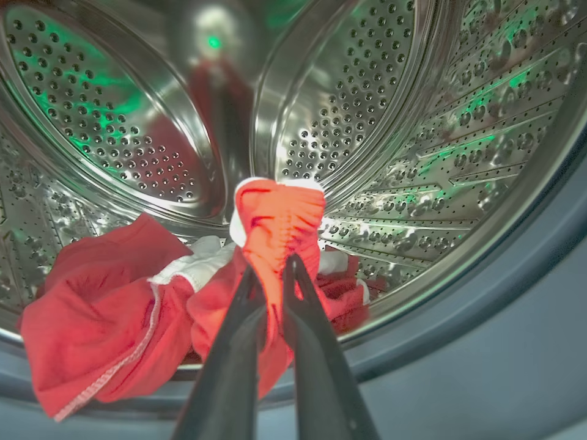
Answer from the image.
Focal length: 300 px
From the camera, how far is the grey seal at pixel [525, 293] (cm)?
11.5
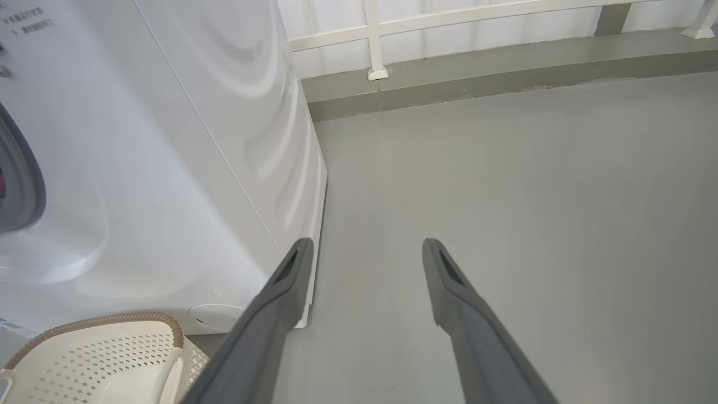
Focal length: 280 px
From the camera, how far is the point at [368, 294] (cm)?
53.4
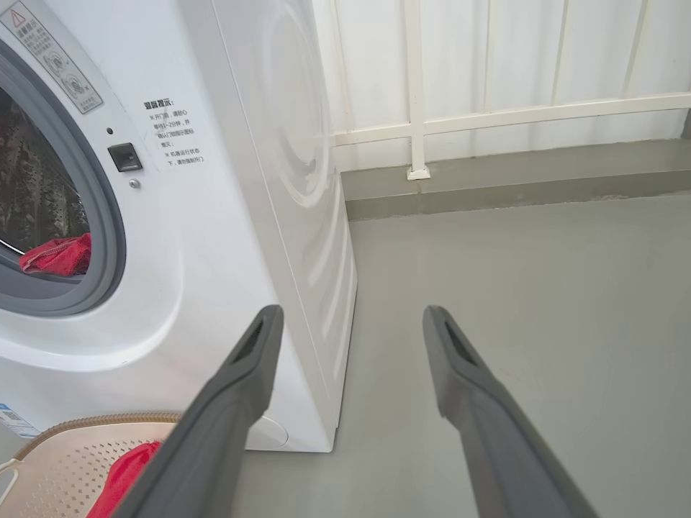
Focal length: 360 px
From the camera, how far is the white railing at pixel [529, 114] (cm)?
117.9
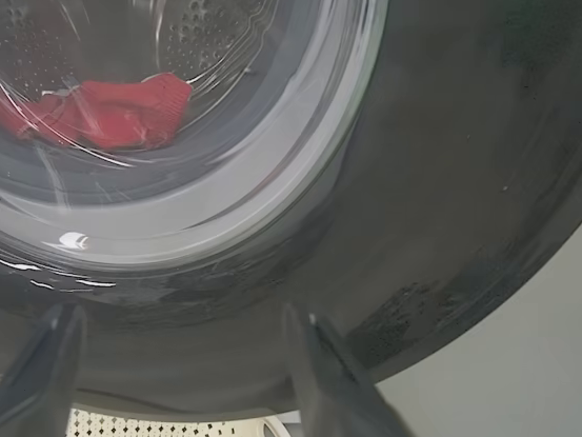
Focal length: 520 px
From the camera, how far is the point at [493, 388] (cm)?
83.5
